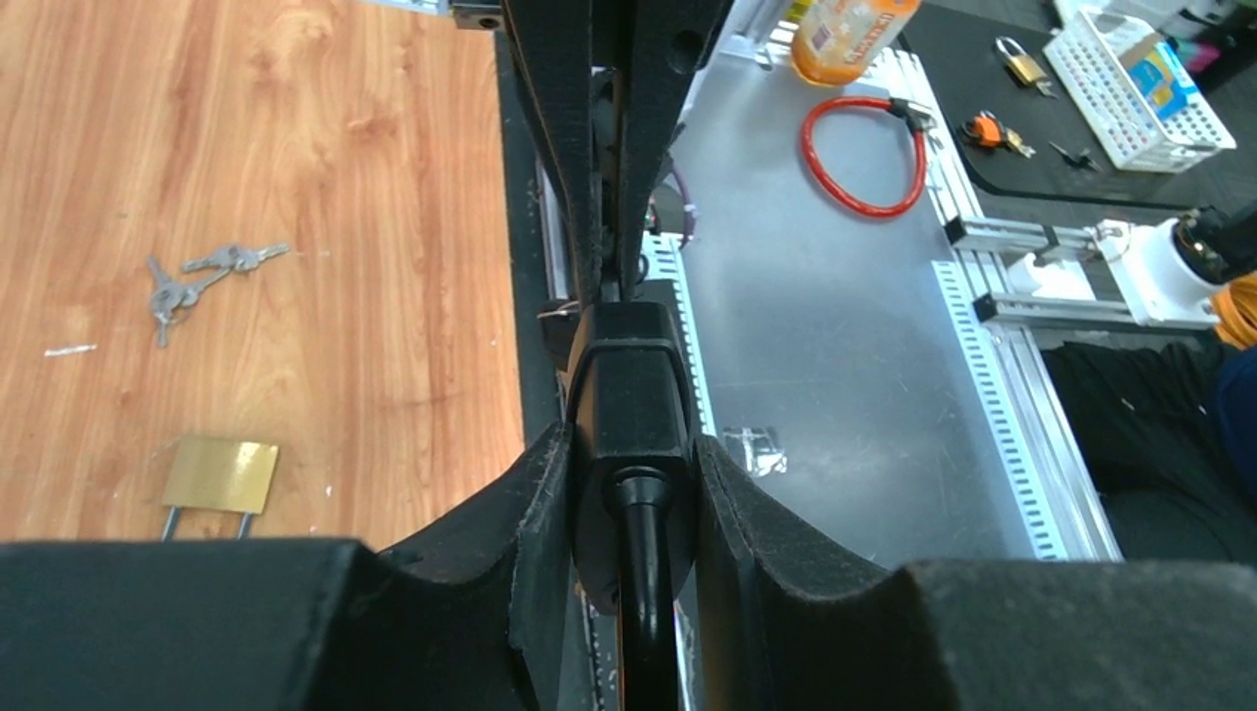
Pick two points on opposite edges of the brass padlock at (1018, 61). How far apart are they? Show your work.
True size ≈ 13.2 cm
Opposite edges: (999, 38), (1049, 97)
Apparent size = √((1049 - 999)² + (97 - 38)²) = 77 px
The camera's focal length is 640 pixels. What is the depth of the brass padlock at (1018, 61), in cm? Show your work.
Distance from the camera = focal length × true size / apparent size = 640 × 13.2 / 77 = 109.7 cm
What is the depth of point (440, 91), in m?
0.607
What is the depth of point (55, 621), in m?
0.032
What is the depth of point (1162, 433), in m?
0.854
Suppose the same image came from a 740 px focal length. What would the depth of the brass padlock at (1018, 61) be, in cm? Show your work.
Distance from the camera = focal length × true size / apparent size = 740 × 13.2 / 77 = 126.9 cm
